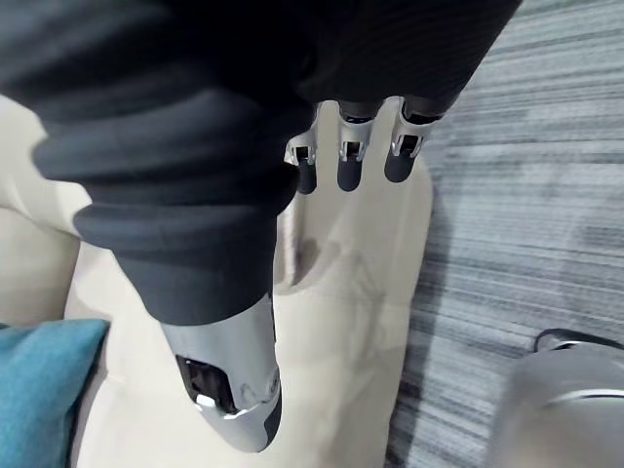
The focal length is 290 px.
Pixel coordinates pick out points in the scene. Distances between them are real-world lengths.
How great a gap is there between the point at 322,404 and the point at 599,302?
0.452 meters

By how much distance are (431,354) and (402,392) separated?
0.098 meters

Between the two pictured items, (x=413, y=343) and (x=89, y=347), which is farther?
(x=413, y=343)

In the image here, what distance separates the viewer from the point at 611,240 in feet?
1.459

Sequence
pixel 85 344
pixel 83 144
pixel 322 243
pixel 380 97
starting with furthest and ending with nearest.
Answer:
pixel 85 344 > pixel 322 243 > pixel 380 97 > pixel 83 144

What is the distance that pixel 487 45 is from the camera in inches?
2.67

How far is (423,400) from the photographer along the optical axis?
55.7cm

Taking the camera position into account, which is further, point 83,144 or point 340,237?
point 340,237

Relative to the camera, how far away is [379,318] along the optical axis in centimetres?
41.5

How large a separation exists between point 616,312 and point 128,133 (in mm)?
627

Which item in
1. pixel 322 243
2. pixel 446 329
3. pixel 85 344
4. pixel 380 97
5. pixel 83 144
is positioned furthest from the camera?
pixel 446 329

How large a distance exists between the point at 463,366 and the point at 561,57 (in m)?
0.584

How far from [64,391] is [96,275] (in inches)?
7.04

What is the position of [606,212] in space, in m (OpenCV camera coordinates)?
(0.474, -0.052, 0.453)

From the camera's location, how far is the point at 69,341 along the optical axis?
43.6cm

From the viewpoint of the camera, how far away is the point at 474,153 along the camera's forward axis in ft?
1.877

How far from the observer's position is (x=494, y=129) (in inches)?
22.06

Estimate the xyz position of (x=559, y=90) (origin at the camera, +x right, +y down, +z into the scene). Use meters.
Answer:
(0.452, -0.274, 0.514)

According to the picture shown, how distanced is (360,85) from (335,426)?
361 mm

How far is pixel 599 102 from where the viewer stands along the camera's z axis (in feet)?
1.573

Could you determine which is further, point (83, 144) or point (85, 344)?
point (85, 344)

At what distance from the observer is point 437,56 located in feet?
0.214

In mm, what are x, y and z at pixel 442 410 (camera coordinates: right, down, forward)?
(252, 303, 537)
